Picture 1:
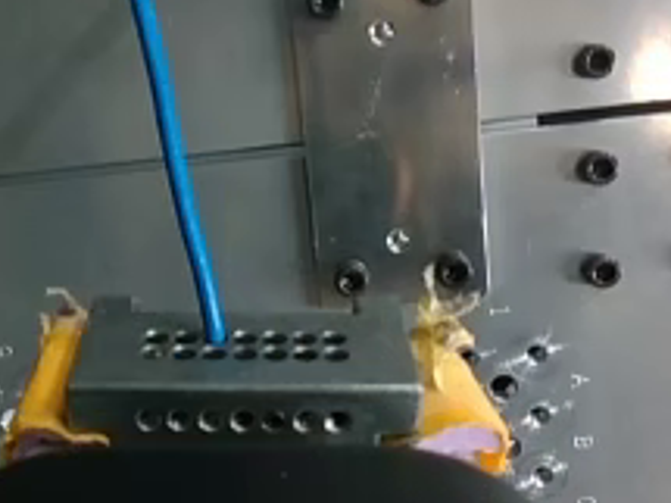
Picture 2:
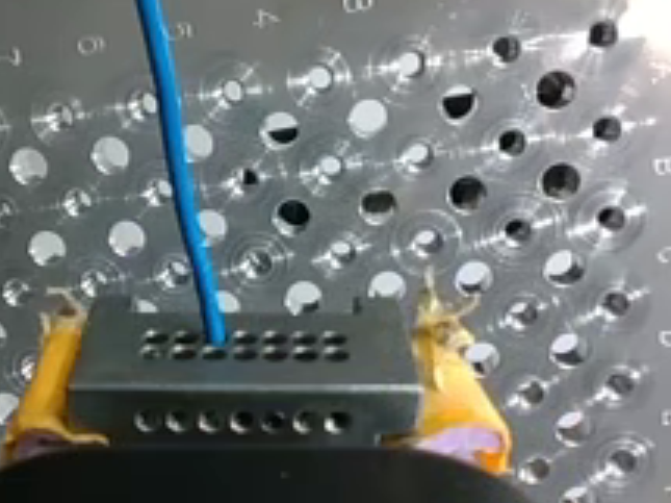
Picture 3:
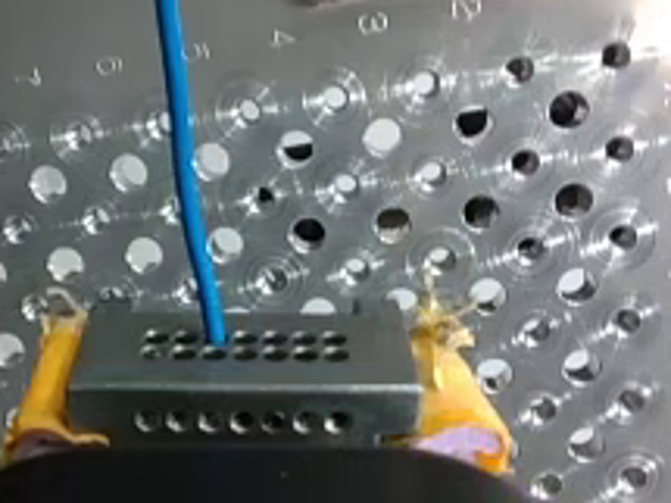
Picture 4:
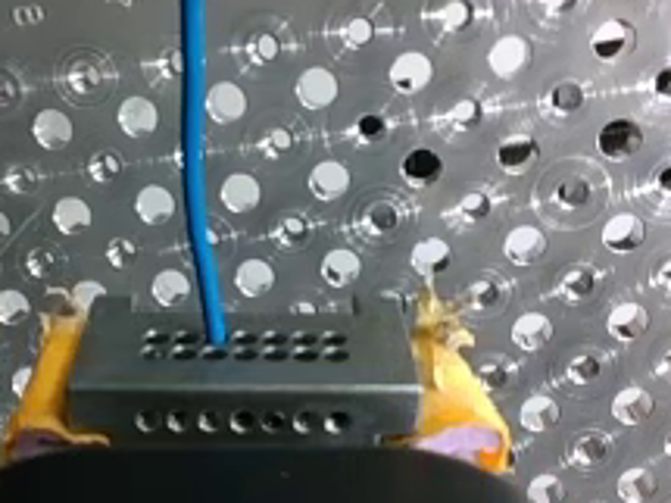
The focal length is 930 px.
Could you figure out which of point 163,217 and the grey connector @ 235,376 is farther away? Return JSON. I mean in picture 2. {"estimate": "point 163,217"}
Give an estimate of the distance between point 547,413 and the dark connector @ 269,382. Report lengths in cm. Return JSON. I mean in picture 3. {"estimate_cm": 13.6}
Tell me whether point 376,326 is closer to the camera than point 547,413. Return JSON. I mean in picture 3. {"estimate": true}
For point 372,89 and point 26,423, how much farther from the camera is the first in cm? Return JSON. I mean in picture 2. {"estimate_cm": 10.0}
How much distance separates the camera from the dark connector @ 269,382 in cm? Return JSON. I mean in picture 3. {"estimate_cm": 11.3}
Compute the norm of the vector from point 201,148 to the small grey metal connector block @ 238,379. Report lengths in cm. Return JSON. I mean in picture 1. {"estimate_cm": 18.1}
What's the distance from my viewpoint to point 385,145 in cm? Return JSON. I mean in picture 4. {"estimate_cm": 20.6}
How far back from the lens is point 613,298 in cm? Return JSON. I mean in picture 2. {"estimate_cm": 22.4}
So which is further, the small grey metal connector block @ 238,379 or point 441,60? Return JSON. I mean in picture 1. {"estimate": "point 441,60"}
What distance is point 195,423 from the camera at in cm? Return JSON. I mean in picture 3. {"estimate_cm": 11.4}
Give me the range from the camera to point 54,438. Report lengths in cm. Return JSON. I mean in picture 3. {"estimate_cm": 11.2}
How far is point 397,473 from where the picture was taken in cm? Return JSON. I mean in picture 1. {"estimate_cm": 8.6}
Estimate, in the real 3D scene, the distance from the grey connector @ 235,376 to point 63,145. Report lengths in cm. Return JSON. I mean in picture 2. {"estimate_cm": 12.2}
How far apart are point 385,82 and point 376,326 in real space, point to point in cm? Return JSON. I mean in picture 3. {"estimate_cm": 10.0}
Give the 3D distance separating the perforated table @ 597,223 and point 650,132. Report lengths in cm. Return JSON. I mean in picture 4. {"estimate_cm": 2.1}
